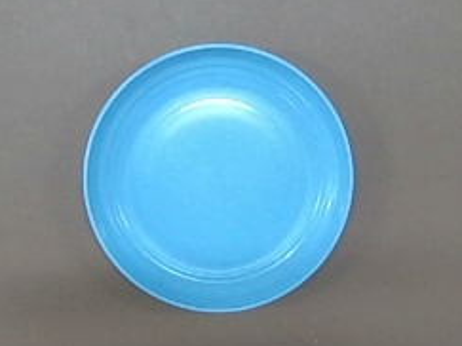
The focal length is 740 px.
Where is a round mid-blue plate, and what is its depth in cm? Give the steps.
Pixel: (215, 162)
Endpoints: (84, 177), (352, 177)
Span in the image = 352 - 84 = 268 px
Real span ≈ 19.6 cm
Distance = focal length * real span / span in the image = 740 * 19.6 / 268 = 54.1 cm
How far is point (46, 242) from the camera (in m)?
0.57
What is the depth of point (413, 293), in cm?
57.8
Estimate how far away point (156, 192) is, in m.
0.56
